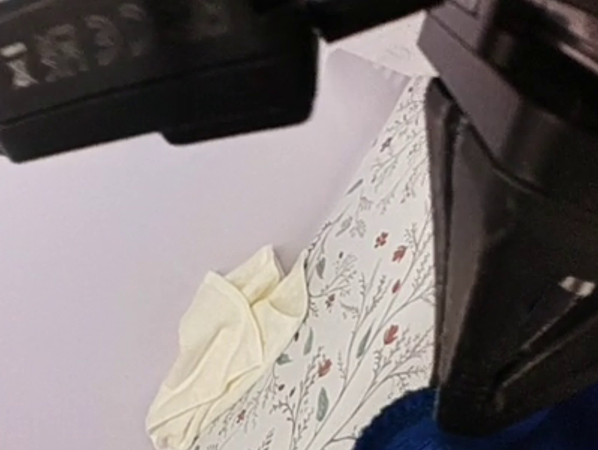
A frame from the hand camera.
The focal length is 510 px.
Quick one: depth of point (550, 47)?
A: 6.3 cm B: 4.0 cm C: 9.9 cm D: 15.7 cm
A: 6.3 cm

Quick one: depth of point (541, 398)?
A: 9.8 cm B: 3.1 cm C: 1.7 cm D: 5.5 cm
A: 9.8 cm

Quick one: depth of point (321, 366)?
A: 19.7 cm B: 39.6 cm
B: 39.6 cm

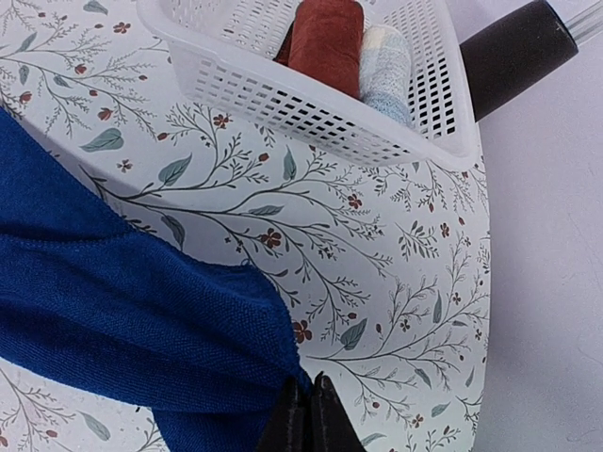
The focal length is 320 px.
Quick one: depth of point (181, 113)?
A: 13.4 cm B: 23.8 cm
B: 23.8 cm

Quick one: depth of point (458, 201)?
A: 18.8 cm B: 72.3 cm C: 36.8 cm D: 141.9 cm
C: 36.8 cm

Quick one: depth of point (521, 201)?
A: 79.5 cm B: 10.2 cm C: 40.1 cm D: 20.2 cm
C: 40.1 cm

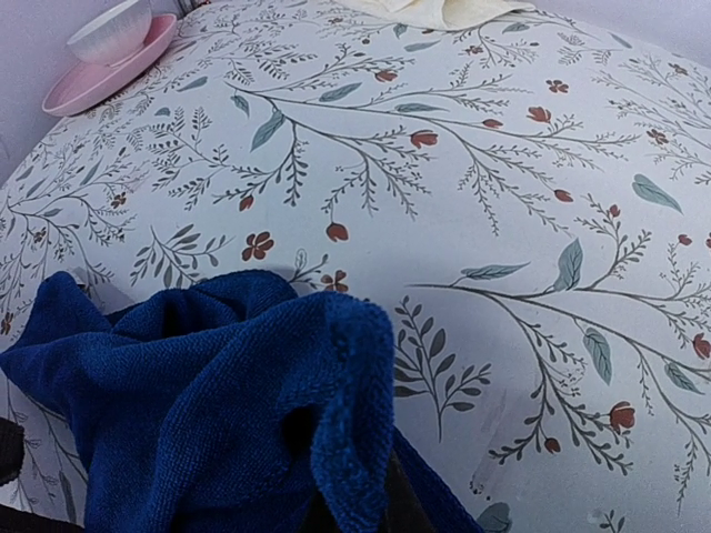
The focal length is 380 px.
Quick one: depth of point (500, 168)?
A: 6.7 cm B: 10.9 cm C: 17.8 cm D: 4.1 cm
C: 17.8 cm

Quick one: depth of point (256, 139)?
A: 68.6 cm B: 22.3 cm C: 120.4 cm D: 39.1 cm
B: 22.3 cm

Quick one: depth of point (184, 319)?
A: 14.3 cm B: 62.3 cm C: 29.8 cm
A: 14.3 cm

